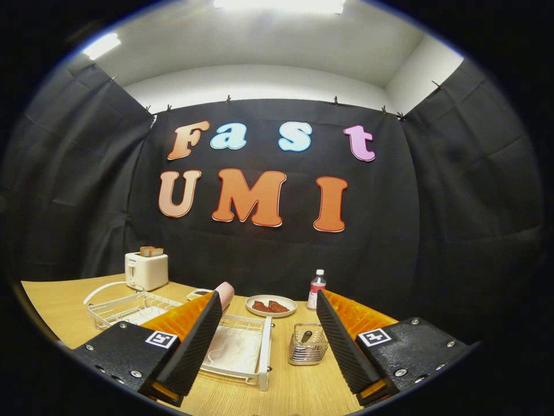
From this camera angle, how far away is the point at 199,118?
43.06 inches

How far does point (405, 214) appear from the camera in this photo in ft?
2.701

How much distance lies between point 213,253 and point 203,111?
110.3cm

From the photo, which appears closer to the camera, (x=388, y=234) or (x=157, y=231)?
(x=388, y=234)

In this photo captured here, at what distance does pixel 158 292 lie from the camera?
0.570 metres

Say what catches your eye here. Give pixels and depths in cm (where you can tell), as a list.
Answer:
- white toaster (146, 270): 53.6 cm
- wooden table (60, 300)
- small wire basket (308, 346)
- white rack tray (238, 349): 29.9 cm
- pink cup (225, 292)
- small bottle (317, 288)

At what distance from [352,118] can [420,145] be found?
0.469 m

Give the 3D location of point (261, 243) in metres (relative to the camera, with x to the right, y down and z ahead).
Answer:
(-0.073, 0.188, 0.859)

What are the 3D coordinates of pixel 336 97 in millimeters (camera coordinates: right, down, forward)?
(436, -911, 1086)

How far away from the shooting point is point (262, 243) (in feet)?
2.818

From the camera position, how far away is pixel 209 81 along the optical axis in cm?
128.3

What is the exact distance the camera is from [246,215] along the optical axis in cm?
89.6

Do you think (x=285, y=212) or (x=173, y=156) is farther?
(x=173, y=156)

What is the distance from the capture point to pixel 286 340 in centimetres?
38.4

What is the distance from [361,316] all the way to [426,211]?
997 mm

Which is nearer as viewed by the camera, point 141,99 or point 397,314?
point 397,314

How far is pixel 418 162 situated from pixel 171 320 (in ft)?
4.099

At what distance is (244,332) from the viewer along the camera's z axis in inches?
15.19
